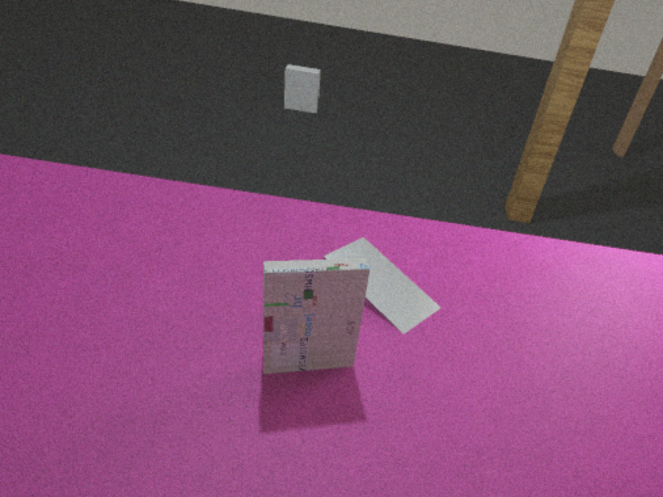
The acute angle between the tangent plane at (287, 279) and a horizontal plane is 90 degrees.
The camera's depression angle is 36 degrees.
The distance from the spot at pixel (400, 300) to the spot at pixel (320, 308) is 0.20 metres.
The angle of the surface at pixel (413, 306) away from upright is 79 degrees.
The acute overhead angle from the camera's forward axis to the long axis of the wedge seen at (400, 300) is 46 degrees.
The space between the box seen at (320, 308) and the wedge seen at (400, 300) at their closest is 0.08 metres.
